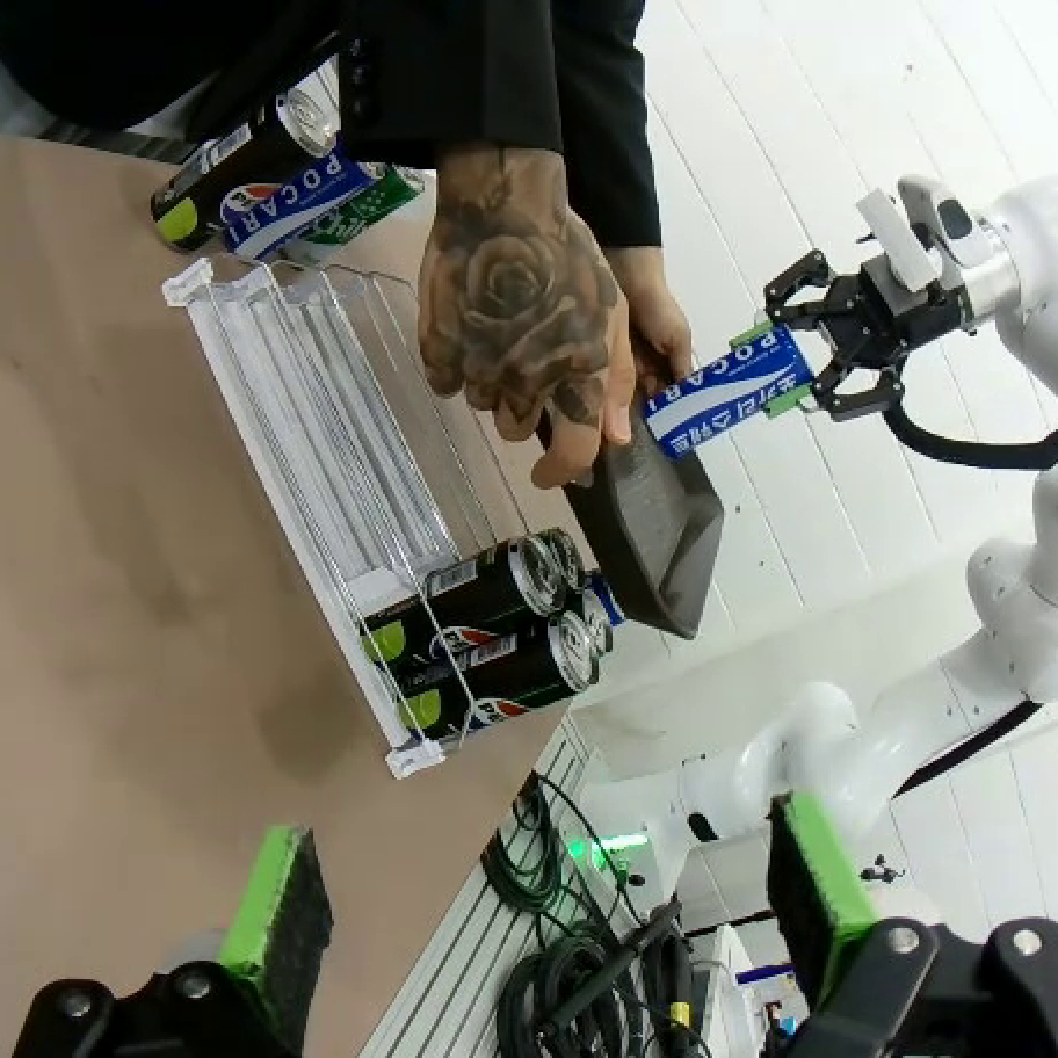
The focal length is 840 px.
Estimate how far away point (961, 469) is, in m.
1.951
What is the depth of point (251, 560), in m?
0.505
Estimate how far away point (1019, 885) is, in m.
2.378
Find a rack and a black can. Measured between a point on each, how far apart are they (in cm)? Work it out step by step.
Rack: pixel (319, 372), depth: about 64.5 cm
Black can: pixel (488, 597), depth: about 52.6 cm
Offset across the image: about 23.2 cm
Depth offset = 64.5 - 52.6 = 11.9 cm
Total distance = sqrt(offset across the image^2 + depth offset^2) = sqrt(23.2^2 + 11.9^2) = 26.1 cm
